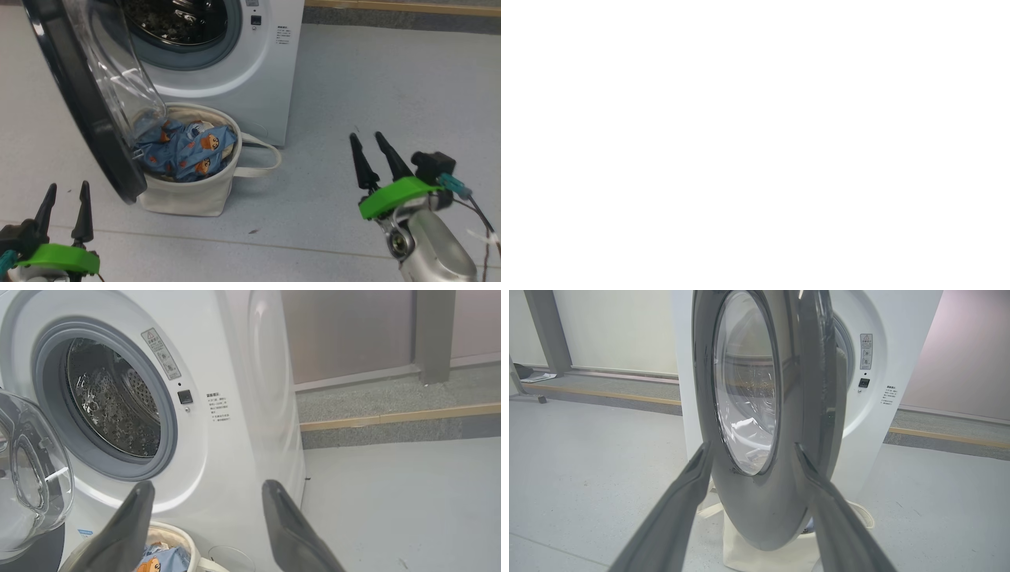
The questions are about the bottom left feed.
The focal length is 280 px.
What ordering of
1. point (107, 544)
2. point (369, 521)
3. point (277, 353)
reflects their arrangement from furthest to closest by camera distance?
1. point (369, 521)
2. point (277, 353)
3. point (107, 544)

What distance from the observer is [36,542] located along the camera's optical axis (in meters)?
0.411

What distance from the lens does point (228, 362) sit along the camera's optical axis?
395 millimetres

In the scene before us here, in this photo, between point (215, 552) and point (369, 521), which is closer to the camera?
point (215, 552)

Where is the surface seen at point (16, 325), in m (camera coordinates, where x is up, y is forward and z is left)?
(0.200, 0.462, 0.436)

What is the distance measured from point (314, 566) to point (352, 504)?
2.710 feet

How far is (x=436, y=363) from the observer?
1.153 m

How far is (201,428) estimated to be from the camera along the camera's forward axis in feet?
1.561

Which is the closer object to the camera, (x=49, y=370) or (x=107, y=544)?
(x=107, y=544)

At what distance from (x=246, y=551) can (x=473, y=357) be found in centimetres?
120.1

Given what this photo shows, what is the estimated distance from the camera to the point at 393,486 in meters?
0.873

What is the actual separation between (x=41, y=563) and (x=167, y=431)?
0.316 m

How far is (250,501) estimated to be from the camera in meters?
0.508

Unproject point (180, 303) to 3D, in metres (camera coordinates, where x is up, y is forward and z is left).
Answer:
(0.171, 0.370, 0.094)

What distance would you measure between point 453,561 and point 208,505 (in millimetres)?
536

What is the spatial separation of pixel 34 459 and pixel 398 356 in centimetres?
139.2

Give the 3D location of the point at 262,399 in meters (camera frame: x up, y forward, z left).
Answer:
(0.059, 0.532, -0.021)

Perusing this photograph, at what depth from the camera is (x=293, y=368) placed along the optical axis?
142.6 cm

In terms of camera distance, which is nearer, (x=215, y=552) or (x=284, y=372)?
(x=215, y=552)

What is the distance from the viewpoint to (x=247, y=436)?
44.4 centimetres

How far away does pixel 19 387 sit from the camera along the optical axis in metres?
0.542

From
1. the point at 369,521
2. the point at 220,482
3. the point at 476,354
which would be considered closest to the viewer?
the point at 220,482

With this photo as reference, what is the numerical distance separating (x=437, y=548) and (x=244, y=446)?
53.3 centimetres
